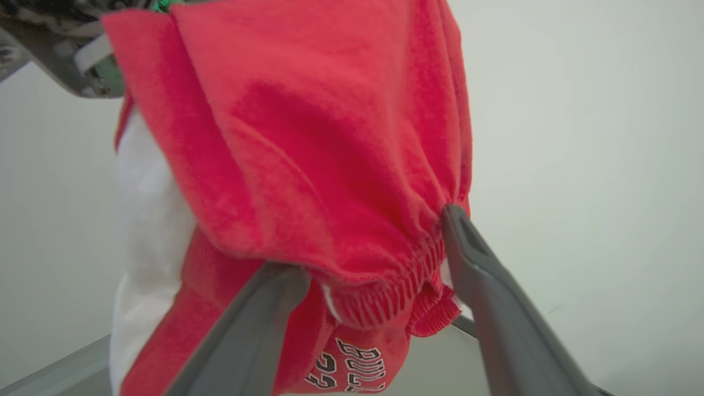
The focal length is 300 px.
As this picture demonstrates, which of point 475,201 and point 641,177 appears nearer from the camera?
point 641,177

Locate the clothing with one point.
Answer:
(315,137)

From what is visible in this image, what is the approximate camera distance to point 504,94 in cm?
63.1

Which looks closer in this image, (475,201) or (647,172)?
(647,172)

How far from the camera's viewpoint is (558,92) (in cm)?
56.7

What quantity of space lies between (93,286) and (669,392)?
4.291 feet

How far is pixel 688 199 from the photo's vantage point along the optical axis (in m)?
0.466

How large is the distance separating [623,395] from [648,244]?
0.366 metres

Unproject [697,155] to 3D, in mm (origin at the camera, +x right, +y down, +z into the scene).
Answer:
(552, -71, 450)

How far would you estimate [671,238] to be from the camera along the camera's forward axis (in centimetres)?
48.8

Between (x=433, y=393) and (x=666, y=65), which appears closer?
(x=666, y=65)

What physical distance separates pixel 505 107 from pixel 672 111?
265 millimetres

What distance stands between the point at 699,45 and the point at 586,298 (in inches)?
18.68

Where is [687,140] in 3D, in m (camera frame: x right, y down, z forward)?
(0.537, -0.096, 0.456)

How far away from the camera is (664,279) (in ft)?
1.655

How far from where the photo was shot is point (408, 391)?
26.25 inches

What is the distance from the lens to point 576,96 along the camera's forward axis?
549 millimetres

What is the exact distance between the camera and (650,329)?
53.4 cm
